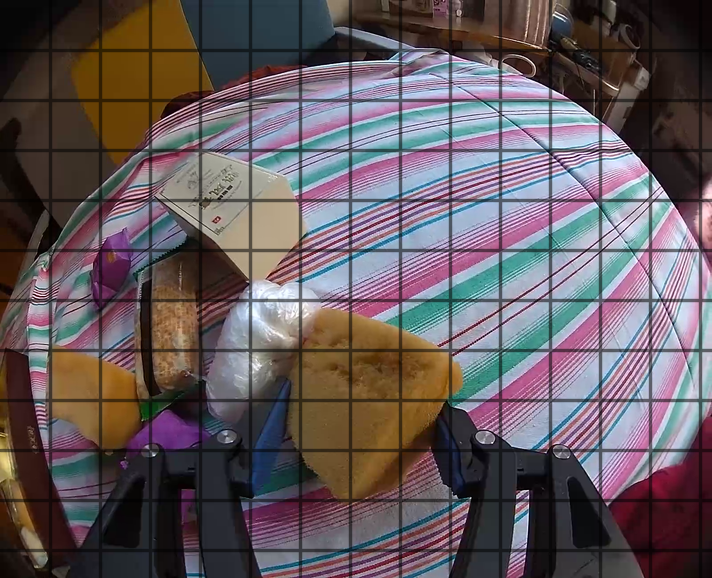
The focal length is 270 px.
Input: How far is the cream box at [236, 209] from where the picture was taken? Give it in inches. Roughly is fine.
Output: Looks like 5 in.
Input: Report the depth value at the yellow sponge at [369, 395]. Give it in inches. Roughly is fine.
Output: It's roughly 4 in from the lens.
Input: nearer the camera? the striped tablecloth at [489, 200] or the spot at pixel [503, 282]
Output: I'd say the spot at pixel [503, 282].
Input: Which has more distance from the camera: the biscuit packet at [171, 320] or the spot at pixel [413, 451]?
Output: The biscuit packet at [171, 320] is deeper.
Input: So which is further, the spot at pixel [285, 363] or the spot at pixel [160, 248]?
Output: The spot at pixel [160, 248] lies farther out.
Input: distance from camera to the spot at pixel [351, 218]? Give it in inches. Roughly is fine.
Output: Roughly 7 in from the viewpoint.
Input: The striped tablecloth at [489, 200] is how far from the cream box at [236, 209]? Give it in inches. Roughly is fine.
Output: Somewhere around 7 in.
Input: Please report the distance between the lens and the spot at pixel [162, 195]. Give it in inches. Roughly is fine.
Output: The spot at pixel [162, 195] sits about 5 in away.
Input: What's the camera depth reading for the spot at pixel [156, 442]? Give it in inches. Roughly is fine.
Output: Estimated at 4 in.
